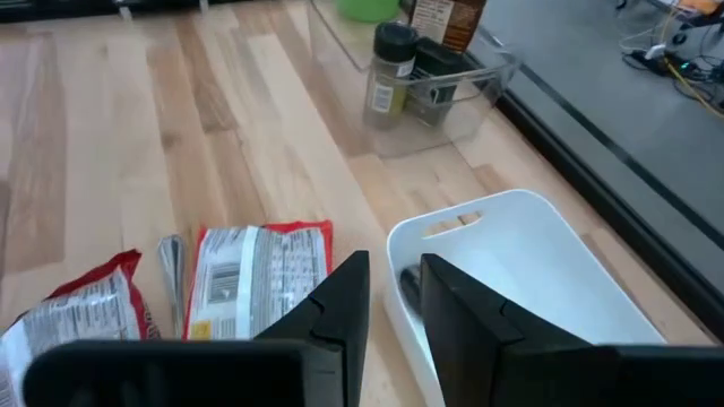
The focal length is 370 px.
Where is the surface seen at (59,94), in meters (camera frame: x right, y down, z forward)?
(-0.348, -0.128, 0.420)

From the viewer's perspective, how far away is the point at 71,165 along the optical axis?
1.185 ft

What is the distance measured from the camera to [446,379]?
8.2 centimetres

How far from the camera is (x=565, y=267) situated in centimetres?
27.8

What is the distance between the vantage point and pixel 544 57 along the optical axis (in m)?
2.392

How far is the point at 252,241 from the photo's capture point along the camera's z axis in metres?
0.277

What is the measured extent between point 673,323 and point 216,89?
0.535 metres

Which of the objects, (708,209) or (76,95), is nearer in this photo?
(76,95)

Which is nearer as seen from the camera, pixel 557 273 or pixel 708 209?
pixel 557 273

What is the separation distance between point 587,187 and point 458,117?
16.1cm

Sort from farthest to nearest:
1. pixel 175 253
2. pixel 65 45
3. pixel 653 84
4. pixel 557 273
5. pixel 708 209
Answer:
pixel 653 84
pixel 708 209
pixel 65 45
pixel 175 253
pixel 557 273

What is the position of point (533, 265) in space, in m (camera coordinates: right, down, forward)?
(0.142, 0.049, 0.304)

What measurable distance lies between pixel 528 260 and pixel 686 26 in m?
3.496

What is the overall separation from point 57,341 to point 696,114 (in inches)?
115.79

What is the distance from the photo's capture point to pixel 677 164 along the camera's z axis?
185.1cm

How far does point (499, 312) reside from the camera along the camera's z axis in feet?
0.223

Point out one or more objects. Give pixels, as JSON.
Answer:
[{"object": "jar", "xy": [389, 74]}]

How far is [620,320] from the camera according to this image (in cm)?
24.7
